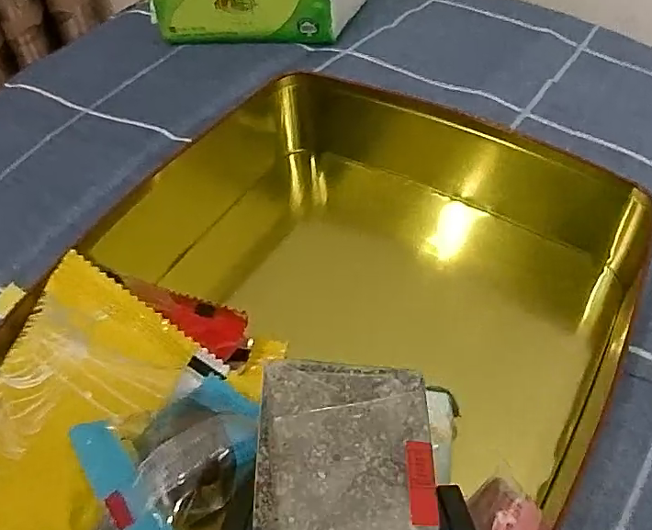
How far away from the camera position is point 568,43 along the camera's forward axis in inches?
14.62

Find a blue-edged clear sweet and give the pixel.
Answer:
(156, 458)

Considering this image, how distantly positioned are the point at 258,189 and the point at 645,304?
0.18 meters

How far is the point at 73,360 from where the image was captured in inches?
5.54

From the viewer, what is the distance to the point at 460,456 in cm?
17.7

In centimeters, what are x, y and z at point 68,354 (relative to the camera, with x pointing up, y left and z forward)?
(-2.2, 7.0, 14.1)

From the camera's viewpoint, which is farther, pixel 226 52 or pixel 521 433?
pixel 226 52

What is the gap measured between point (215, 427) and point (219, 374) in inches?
1.46

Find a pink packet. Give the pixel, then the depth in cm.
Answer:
(511, 513), 12.4 cm

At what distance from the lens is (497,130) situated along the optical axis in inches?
8.63

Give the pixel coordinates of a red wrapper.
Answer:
(202, 320)

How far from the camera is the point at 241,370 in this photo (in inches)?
6.97

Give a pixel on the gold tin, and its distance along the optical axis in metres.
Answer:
[442, 274], 0.228 metres

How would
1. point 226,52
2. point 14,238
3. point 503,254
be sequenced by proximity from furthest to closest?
point 226,52 → point 14,238 → point 503,254

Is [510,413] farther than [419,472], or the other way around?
[510,413]

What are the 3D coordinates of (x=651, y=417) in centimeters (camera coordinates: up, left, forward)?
(-5.3, -12.1, 18.0)

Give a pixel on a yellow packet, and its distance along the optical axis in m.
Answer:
[46,449], 0.125 m

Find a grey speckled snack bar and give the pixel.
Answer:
[340,504]

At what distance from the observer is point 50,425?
129 mm

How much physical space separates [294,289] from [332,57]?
0.20 metres

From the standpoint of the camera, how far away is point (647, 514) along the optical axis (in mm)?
156

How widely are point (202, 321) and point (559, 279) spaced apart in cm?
14.4

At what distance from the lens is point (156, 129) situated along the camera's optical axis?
1.037ft
